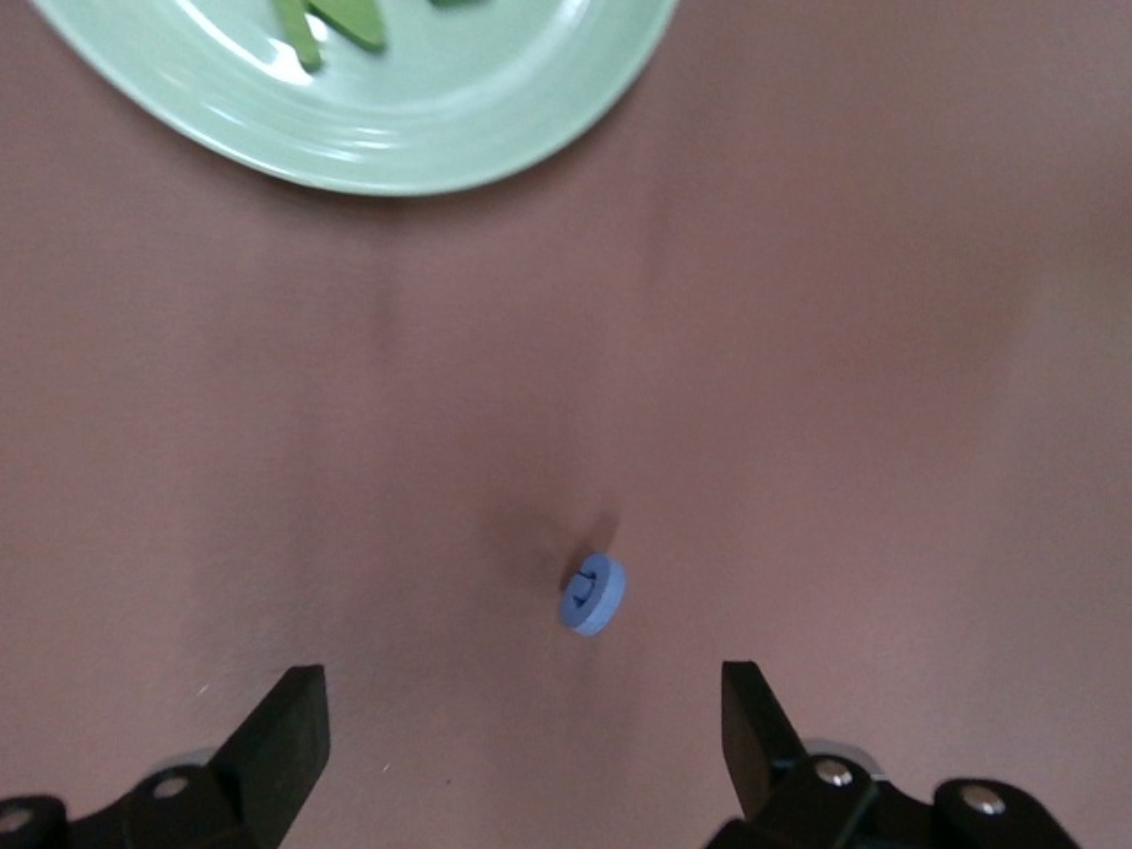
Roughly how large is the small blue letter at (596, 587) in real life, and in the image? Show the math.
Actual size ~ 3.0 cm
Opposite edges: (572, 628), (614, 560)
Size in the image = sqrt((614 - 572)**2 + (628 - 560)**2) = 80 px
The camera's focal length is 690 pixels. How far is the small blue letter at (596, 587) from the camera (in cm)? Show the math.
Depth = focal length * actual size / size in the image = 690 * 3.0 / 80 = 25.9 cm
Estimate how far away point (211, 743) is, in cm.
25.2
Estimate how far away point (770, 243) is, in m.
0.268
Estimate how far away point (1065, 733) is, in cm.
39.2
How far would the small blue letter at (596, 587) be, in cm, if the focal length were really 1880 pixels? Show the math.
Depth = focal length * actual size / size in the image = 1880 * 3.0 / 80 = 70.5 cm
